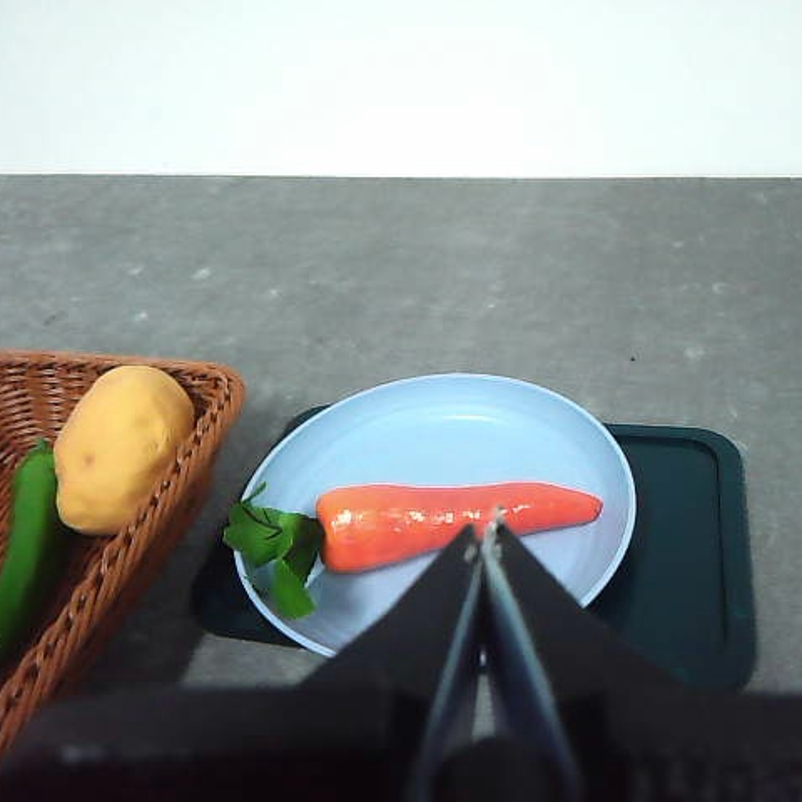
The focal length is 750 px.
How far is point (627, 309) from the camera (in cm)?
54.5
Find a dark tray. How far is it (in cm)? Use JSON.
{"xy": [675, 600], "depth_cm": 34.8}
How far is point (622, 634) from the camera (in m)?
0.34
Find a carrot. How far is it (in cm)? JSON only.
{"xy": [378, 525], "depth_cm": 35.0}
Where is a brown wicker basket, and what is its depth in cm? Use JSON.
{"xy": [4, 400], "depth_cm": 45.0}
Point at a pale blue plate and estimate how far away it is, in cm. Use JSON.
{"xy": [448, 426], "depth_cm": 44.3}
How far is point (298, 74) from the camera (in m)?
0.73
